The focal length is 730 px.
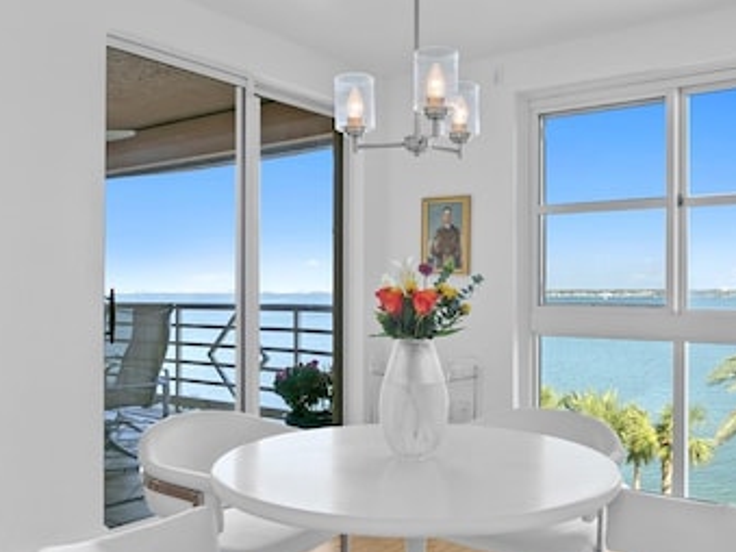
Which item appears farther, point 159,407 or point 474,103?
point 159,407

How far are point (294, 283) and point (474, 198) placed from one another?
126 cm

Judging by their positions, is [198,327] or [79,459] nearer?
[79,459]

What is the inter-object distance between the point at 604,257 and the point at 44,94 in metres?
3.04

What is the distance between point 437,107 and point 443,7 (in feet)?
6.50

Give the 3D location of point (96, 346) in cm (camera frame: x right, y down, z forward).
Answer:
(-122, 32, 347)

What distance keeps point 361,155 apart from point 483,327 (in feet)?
4.83

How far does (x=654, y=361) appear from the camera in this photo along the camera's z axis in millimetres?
4084

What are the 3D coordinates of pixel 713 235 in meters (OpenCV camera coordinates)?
(1.92, -0.22, 3.93)

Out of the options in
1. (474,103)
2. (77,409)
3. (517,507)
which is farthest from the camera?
(77,409)

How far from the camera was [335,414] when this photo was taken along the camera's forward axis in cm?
493

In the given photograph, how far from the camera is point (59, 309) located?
3.34 metres

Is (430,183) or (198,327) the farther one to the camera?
(430,183)

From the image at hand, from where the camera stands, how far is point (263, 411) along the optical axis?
14.6 feet

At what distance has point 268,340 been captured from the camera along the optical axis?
4.46 metres

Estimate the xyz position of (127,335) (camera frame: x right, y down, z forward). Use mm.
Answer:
(-1177, 296, 3755)

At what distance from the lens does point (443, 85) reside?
81.3 inches

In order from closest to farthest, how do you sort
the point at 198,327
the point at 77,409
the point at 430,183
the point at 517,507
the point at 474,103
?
the point at 517,507 → the point at 474,103 → the point at 77,409 → the point at 198,327 → the point at 430,183

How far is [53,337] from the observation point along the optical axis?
3.32 meters

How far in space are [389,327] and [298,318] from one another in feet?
8.94

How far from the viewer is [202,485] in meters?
2.22

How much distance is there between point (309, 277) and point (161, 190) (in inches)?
46.7

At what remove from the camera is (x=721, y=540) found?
168 centimetres
